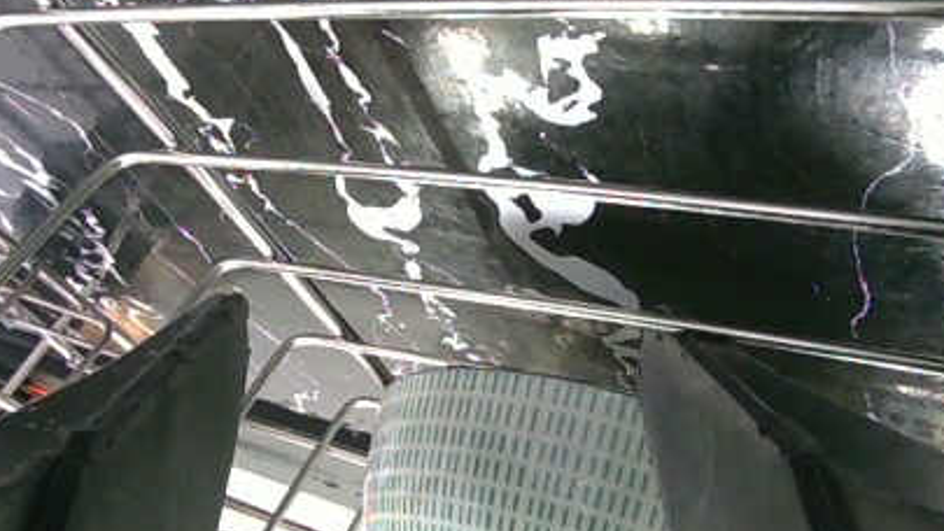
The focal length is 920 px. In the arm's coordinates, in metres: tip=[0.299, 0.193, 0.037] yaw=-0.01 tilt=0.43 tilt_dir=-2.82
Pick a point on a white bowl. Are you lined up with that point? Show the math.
White bowl: at (513, 504)
Spot straight below the gripper: (500, 183)
Offset right in the picture ~ 0.022 m
Offset up in the picture ~ -0.014 m
Picture right, in the arm's axes = (cos(yaw), sin(yaw)) = (cos(-0.01), sin(-0.01)) = (1.000, -0.010)
Picture up, in the arm's axes = (-sin(yaw), cos(yaw)) = (0.010, 1.000)
Move = offset right * picture right + offset up * picture up = 0.022 * (1.000, -0.010) + (-0.014) * (0.010, 1.000) = (0.022, -0.014) m
New position = tip + move = (0.299, 0.193) + (0.022, -0.014) = (0.321, 0.179) m
Length of the move = sqrt(0.022**2 + (-0.014)**2) = 0.026 m
Lined up (within 0.02 m)? 0.026 >= 0.02, so no
